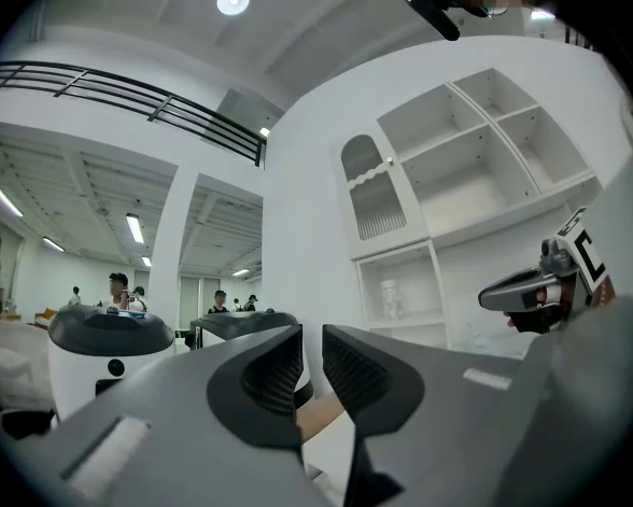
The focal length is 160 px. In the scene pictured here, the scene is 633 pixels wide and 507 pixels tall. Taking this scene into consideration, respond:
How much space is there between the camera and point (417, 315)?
51.5 centimetres

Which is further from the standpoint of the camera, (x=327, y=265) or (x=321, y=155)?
(x=321, y=155)

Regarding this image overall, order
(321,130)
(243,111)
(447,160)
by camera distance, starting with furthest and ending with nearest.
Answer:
(243,111) > (321,130) > (447,160)

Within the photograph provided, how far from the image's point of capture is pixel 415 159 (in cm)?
51.8

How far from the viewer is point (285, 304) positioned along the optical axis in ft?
4.06

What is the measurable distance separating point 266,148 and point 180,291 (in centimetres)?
554.5

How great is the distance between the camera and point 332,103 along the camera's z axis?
1213mm

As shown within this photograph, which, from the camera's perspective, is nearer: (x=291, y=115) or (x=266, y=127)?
(x=291, y=115)

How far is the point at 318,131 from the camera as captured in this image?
4.169ft

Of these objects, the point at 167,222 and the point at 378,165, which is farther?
the point at 167,222

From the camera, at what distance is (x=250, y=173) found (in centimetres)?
171.9

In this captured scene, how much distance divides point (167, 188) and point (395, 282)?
2585 millimetres

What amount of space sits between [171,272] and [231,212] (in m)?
1.61

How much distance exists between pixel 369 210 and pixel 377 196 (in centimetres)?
6.1

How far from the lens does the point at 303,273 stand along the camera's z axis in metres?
1.15

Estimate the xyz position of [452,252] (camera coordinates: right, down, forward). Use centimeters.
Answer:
(57.5, -0.2, 57.4)

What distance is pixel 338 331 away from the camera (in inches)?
3.91

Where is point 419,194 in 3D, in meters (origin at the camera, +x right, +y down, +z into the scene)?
(0.499, -0.285, 0.689)

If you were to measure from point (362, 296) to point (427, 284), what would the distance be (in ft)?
1.03

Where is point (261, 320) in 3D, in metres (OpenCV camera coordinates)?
(-0.251, 0.307, 0.689)

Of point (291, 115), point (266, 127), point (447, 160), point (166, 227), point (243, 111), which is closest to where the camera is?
point (447, 160)

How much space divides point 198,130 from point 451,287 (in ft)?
9.29

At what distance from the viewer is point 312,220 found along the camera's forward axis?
1152 mm
